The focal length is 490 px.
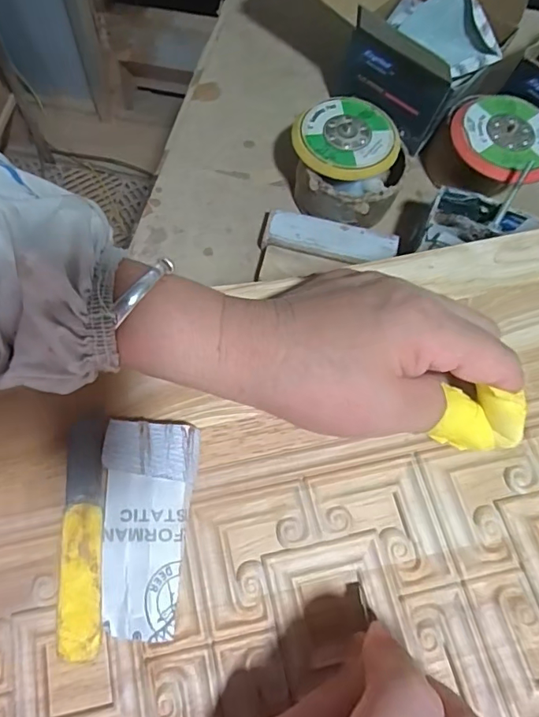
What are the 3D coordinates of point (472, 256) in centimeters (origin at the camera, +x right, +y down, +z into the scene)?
(11.7, -6.4, 30.2)

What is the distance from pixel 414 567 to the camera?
0.252 meters

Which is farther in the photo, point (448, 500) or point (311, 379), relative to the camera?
point (448, 500)

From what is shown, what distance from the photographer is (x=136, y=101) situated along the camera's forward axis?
1.485 metres

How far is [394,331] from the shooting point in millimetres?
211

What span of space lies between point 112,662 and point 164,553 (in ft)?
0.165

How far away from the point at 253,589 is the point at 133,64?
1.448m

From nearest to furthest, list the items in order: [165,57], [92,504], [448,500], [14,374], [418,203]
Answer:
[14,374], [92,504], [448,500], [418,203], [165,57]

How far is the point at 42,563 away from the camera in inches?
9.19

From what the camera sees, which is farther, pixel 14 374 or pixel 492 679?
pixel 492 679

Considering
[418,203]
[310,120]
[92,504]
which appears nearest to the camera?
[92,504]

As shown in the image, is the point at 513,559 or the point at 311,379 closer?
the point at 311,379

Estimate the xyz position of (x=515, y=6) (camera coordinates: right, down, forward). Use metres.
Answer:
(0.263, -0.385, 0.522)

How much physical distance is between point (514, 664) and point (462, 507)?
0.062 m

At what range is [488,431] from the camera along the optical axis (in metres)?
0.245

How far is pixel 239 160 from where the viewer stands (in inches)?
23.40

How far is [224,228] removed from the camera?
0.566 m

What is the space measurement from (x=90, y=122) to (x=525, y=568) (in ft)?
5.229

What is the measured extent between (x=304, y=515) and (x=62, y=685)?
5.03 inches

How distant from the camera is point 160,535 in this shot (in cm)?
23.0

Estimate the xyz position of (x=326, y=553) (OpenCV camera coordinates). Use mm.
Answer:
(24, 87, 249)

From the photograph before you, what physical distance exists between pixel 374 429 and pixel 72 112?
159.1cm

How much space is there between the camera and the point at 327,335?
0.688 ft
